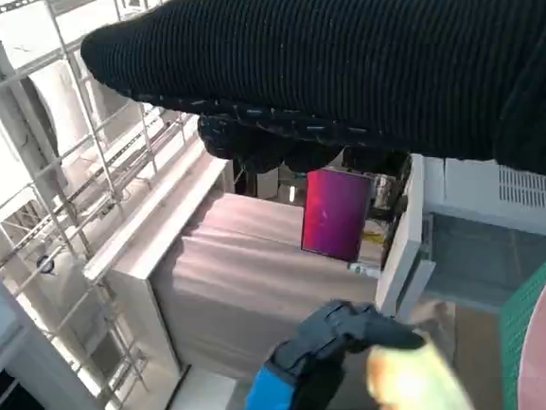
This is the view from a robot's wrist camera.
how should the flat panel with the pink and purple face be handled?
hold it gently by its edges and don't press on the colourful face.
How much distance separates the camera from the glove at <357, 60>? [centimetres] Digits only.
6.7
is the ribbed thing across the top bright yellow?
no, it's black
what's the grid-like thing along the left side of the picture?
a white wire rack
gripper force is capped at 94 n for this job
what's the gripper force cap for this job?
the gripper force is capped at 94 n.
